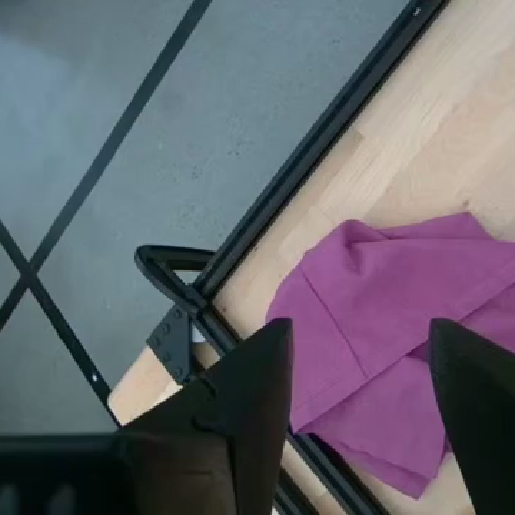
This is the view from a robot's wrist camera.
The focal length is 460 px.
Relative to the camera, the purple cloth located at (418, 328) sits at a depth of 352 mm.
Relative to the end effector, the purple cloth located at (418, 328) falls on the right.
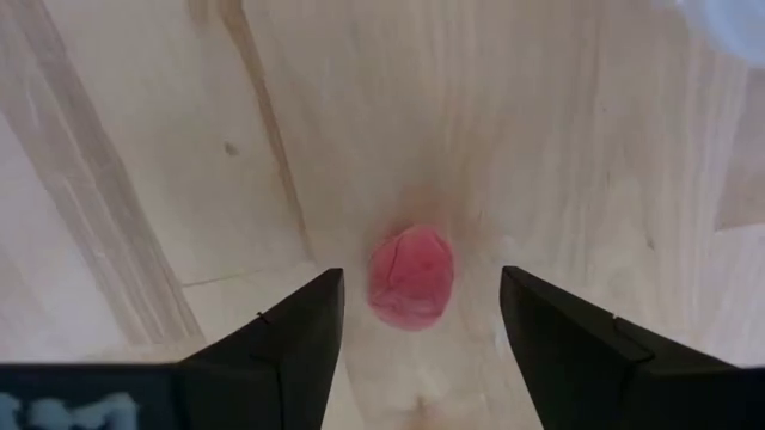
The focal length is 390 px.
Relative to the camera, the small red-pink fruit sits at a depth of 108 mm.
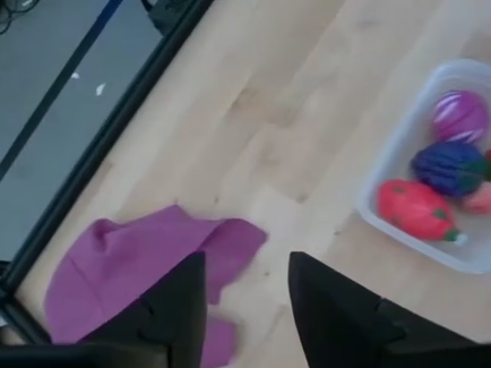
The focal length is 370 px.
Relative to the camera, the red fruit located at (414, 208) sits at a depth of 321 mm.
